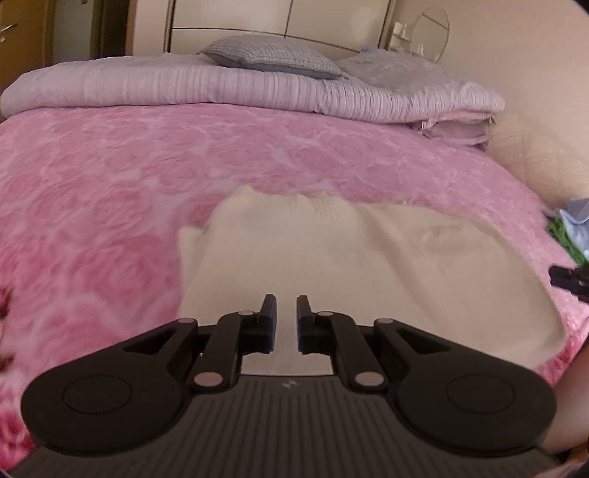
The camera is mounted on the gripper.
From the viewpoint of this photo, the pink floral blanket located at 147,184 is 342 millimetres away.
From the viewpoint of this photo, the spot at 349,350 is 74 millimetres away.
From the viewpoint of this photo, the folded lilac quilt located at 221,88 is 617 millimetres away.
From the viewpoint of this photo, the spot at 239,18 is 1394 millimetres away.
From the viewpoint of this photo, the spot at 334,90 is 706 millimetres away.
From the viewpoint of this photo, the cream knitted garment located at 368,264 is 249 millimetres away.
